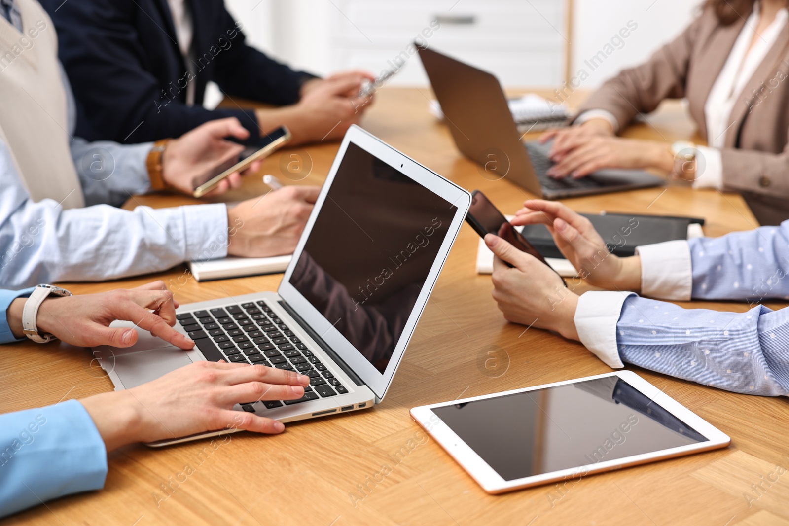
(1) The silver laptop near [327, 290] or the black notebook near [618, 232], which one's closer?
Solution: silver laptop
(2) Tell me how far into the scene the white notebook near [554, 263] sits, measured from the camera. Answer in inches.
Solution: 47.5
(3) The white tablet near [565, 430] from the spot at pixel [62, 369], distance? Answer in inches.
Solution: 18.9
